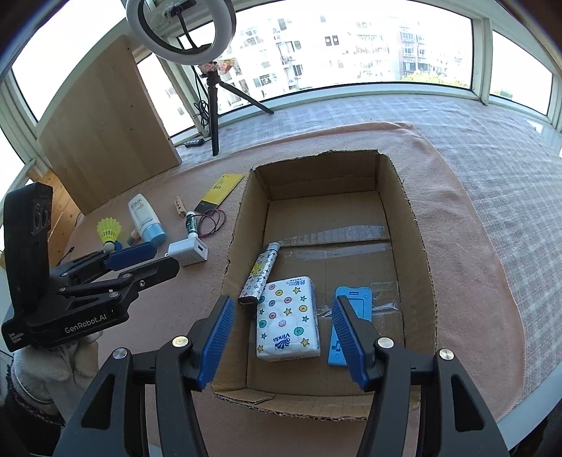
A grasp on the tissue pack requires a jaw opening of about 2.2in.
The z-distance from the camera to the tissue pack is 7.1in.
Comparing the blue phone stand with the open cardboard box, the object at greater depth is the blue phone stand.
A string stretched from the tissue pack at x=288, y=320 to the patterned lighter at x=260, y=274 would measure 2.2in.
